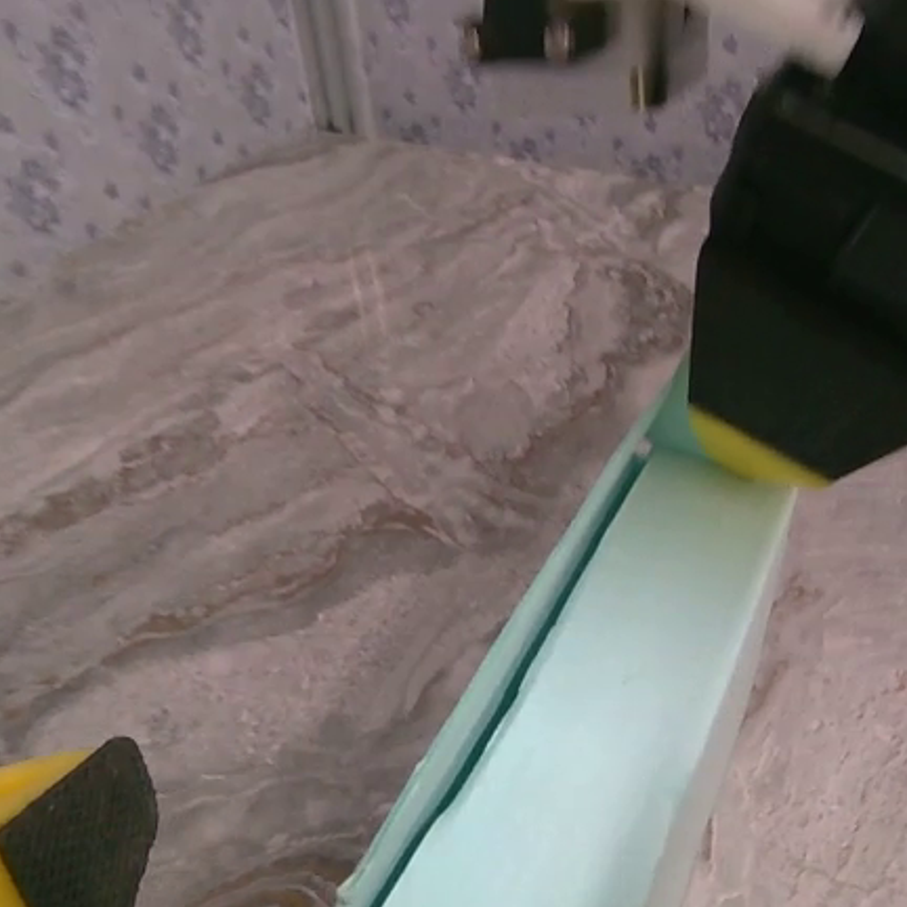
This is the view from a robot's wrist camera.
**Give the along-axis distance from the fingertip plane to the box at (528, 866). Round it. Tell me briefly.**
3 centimeters or so.

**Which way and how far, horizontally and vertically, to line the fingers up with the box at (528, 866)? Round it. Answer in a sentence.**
The offset is 0 centimeters to the left and 4 centimeters down.

